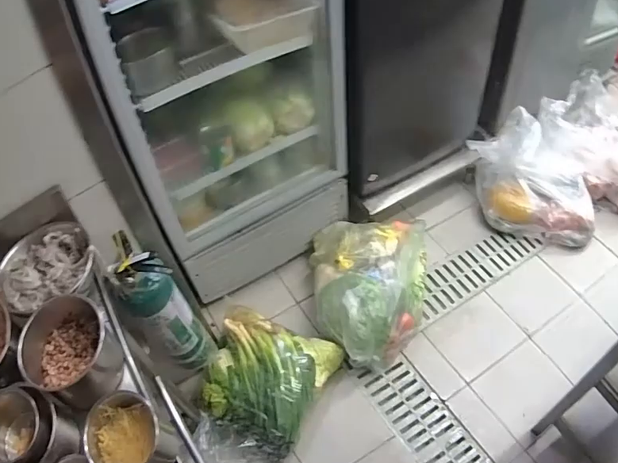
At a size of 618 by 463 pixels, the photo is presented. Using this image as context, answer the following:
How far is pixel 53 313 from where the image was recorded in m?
0.806

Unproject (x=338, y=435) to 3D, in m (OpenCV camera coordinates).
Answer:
(0.083, 0.652, 1.480)

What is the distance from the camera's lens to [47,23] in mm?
742

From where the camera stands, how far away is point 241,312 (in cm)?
157.5

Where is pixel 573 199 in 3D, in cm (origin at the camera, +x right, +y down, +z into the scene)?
(109.6, -15.6, 184.4)

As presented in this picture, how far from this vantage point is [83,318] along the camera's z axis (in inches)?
32.08

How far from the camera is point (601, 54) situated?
2223mm

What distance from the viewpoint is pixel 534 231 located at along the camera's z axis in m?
1.849

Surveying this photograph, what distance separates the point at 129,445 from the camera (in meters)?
0.667

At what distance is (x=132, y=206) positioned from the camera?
1116mm

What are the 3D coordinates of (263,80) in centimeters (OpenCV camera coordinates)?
(-17.0, -52.7, 165.7)

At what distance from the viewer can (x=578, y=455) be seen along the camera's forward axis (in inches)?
47.48
